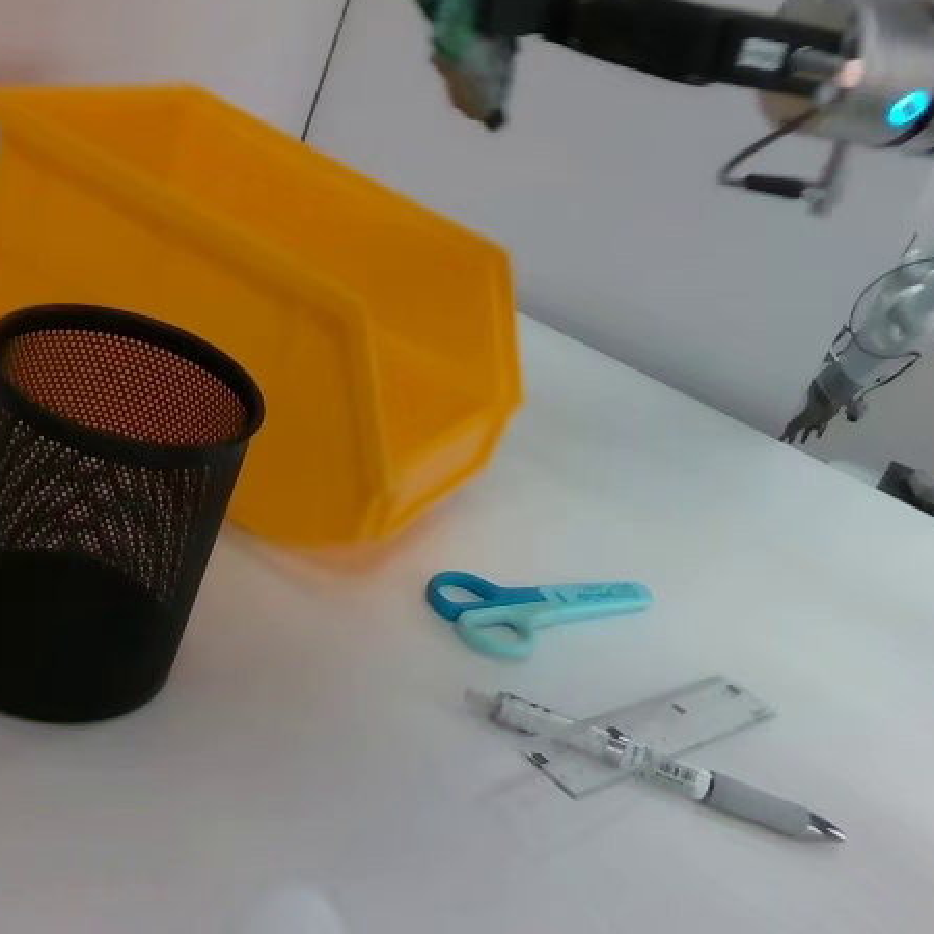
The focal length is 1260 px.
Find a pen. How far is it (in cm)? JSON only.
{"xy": [611, 746], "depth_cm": 47.0}
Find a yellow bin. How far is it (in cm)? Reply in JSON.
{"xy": [154, 202], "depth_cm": 47.8}
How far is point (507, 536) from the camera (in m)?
0.60
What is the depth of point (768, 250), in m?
0.85
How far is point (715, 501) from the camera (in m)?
0.72
